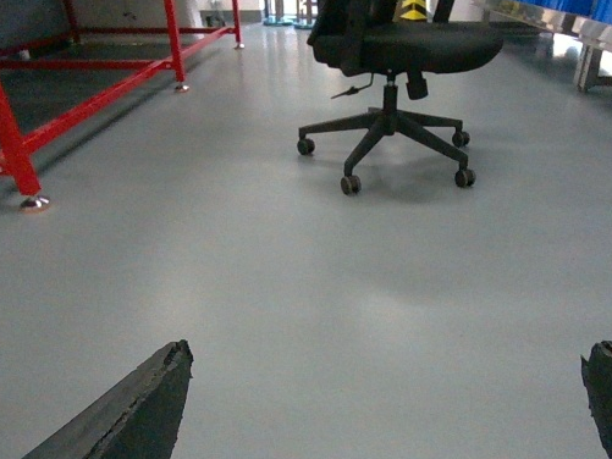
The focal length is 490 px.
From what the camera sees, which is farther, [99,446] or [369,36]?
[369,36]

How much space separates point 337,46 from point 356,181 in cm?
39.8

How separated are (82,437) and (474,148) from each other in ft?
6.349

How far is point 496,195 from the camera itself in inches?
58.55

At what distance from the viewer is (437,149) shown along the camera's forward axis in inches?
62.53

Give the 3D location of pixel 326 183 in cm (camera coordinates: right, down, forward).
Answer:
(6.8, -14.9, 159.5)

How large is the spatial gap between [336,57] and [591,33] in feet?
4.833

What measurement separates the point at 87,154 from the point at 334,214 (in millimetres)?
1040

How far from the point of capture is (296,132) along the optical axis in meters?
2.056

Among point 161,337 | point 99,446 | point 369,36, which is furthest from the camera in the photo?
point 369,36

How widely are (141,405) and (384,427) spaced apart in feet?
2.489

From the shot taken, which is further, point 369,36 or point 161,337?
point 369,36

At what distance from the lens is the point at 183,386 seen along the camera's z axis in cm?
10.0

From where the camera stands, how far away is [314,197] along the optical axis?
4.965ft

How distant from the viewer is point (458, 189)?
1531mm

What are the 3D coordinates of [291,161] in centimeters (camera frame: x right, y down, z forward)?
(-5.1, -24.2, 176.5)

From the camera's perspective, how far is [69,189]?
160.5 cm

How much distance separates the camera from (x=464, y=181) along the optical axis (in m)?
1.536

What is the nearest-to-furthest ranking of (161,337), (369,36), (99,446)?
(99,446) → (161,337) → (369,36)

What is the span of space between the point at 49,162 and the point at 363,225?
47.05 inches

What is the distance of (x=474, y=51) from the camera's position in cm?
138.8

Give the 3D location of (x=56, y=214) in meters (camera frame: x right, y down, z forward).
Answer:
(-0.717, -0.043, 1.458)
